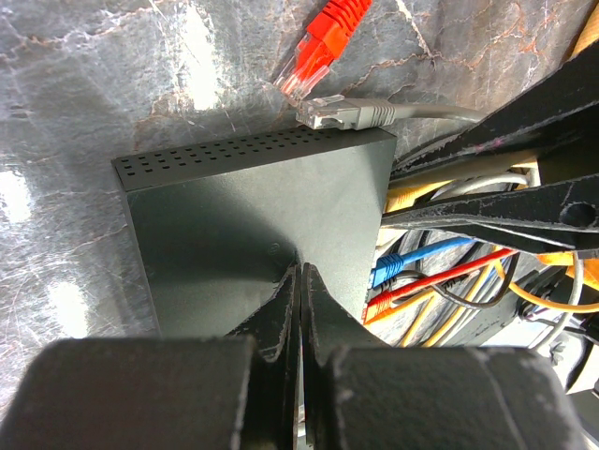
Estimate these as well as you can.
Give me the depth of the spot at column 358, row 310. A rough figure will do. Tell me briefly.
0.19 m, roughly.

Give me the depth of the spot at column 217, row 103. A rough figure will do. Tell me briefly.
0.12 m, roughly.

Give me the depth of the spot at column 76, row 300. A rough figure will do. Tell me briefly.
0.13 m, roughly.

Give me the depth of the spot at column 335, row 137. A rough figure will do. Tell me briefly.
0.14 m, roughly.

